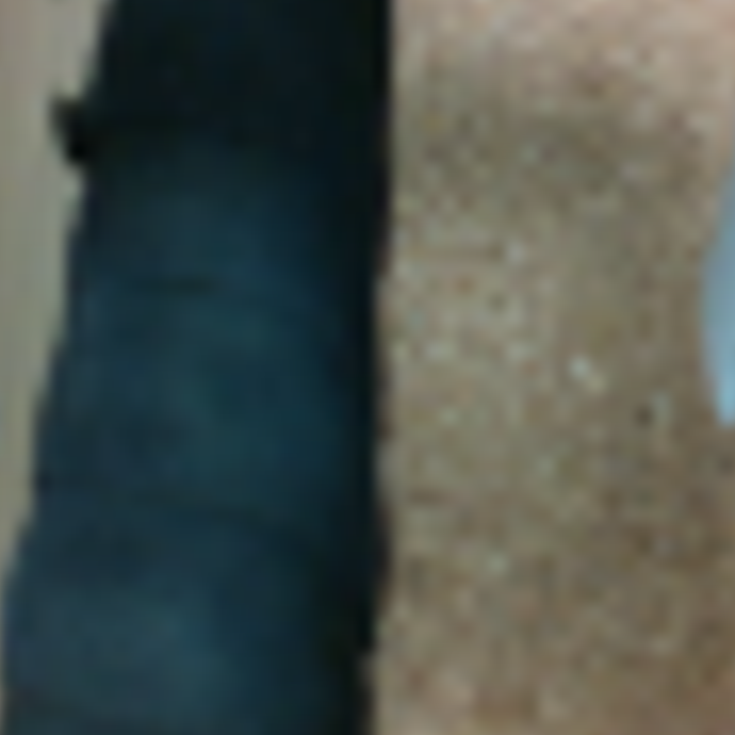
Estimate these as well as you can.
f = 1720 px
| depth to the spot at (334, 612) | 135 millimeters |
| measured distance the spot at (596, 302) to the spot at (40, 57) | 106 millimeters |
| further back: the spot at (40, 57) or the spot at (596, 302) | the spot at (596, 302) |
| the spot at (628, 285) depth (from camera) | 305 millimeters |
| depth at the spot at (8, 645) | 133 millimeters |
